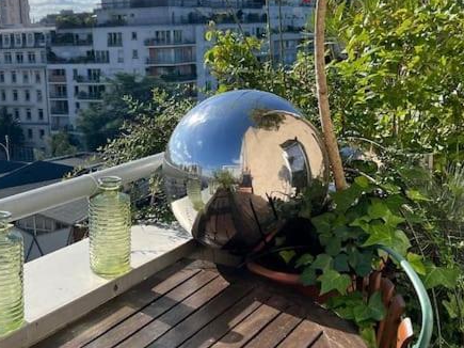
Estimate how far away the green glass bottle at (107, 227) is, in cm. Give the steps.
Opposite edges: (110, 176), (110, 278)
Real size ~ 30.3 cm
Size in pixels = 278 - 176 = 102 px
Focal length ~ 660 px
Distance from the camera = focal length * real size / size in pixels = 660 * 30.3 / 102 = 196.1 cm
